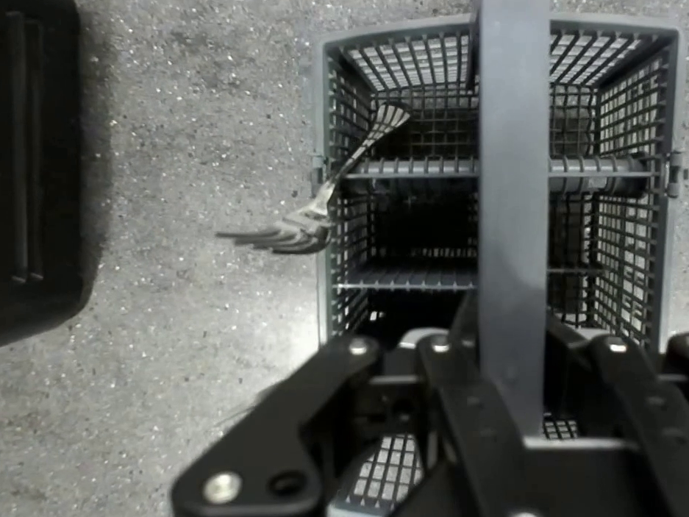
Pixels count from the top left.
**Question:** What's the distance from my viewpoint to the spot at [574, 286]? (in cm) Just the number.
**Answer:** 30.9

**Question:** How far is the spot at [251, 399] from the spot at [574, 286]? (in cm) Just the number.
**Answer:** 22.7

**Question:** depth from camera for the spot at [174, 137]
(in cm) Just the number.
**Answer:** 37.3

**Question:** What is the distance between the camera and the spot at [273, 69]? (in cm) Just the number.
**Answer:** 35.8

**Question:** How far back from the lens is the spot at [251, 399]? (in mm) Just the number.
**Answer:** 380

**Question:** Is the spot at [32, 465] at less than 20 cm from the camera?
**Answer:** Nope.

